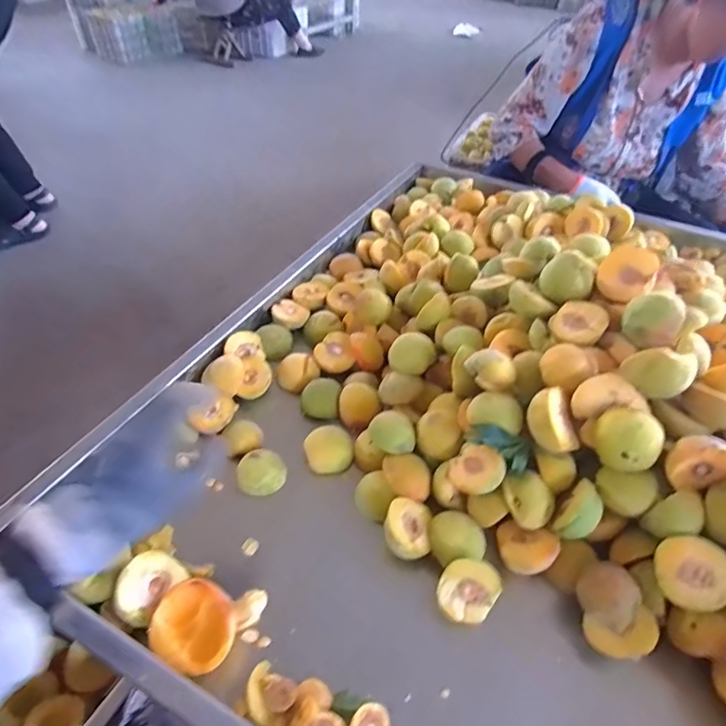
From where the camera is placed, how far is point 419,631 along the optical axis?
1.615 feet

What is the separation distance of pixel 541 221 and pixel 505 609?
646 mm

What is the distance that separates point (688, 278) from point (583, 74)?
0.661m

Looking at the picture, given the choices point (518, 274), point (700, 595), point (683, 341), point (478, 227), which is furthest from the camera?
point (478, 227)

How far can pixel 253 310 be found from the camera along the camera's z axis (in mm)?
714

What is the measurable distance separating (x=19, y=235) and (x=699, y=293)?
1750 mm

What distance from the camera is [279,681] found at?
16.23 inches

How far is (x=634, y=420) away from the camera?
1.468 ft

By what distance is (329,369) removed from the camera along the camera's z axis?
674 millimetres

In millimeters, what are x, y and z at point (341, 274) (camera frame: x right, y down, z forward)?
(-38, -157, 858)

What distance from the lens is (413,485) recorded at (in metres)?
0.533

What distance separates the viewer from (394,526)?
48.9 centimetres

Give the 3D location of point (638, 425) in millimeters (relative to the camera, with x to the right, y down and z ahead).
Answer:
(255, 57, 445)

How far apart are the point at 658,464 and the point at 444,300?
31.7 cm

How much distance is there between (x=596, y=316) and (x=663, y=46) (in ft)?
2.502

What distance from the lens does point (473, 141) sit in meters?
1.682

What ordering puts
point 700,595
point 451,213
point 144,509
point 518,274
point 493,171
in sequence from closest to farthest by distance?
1. point 144,509
2. point 700,595
3. point 518,274
4. point 451,213
5. point 493,171

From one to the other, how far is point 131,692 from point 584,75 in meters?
1.277

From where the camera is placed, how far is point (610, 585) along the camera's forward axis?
1.486 feet

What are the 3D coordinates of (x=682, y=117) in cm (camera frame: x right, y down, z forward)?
(67.6, -51.8, 102.5)

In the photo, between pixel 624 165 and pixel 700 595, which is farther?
pixel 624 165

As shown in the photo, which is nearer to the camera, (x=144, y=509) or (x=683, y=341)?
(x=144, y=509)
